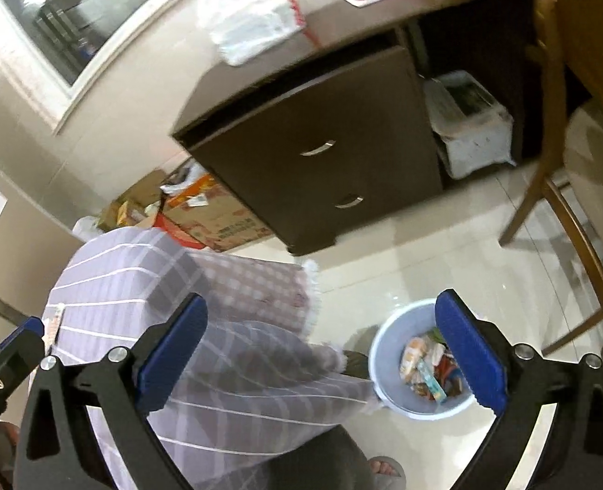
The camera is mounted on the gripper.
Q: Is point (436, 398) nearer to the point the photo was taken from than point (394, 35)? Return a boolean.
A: false
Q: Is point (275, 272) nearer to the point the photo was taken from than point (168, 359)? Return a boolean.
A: false
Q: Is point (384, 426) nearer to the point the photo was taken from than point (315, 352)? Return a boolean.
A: false
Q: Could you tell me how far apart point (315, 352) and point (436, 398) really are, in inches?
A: approx. 14.8 in
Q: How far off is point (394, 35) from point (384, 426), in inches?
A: approx. 37.8 in
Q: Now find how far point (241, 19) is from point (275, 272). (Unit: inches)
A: approx. 24.6 in
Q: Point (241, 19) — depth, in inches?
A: approx. 21.5 in
